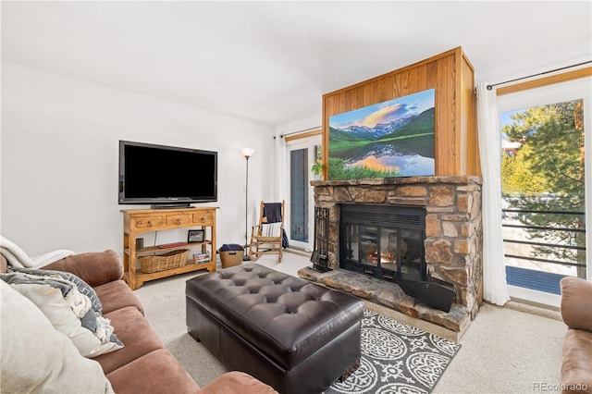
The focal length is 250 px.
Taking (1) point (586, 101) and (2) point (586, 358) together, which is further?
(1) point (586, 101)

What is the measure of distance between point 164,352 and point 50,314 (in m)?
0.45

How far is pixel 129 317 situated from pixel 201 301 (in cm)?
44

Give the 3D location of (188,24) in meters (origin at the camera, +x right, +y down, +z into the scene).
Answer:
(-0.85, -1.36, 1.98)

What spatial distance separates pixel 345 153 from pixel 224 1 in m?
1.92

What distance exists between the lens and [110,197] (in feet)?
10.2

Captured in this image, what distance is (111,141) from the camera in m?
3.11

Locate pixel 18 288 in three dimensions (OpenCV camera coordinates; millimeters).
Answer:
(-990, 324, 897)

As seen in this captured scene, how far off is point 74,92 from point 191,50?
5.42ft

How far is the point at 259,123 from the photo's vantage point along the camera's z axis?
15.1 ft

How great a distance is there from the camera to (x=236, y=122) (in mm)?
4289

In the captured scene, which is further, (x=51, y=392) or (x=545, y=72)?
(x=545, y=72)

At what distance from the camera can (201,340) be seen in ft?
6.01

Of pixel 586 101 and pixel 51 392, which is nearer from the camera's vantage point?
pixel 51 392

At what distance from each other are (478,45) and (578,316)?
7.11 ft

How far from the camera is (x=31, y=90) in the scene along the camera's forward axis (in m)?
2.64

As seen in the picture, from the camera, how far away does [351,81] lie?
2.96 m

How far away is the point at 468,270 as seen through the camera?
2146mm

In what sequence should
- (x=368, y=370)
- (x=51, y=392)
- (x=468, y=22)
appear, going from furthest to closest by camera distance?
(x=468, y=22) → (x=368, y=370) → (x=51, y=392)

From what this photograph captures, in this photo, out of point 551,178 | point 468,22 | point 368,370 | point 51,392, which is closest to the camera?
point 51,392

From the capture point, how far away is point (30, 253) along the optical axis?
104 inches

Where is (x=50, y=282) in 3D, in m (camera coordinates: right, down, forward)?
(-1.01, 0.35, 1.04)

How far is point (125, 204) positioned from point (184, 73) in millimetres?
1795
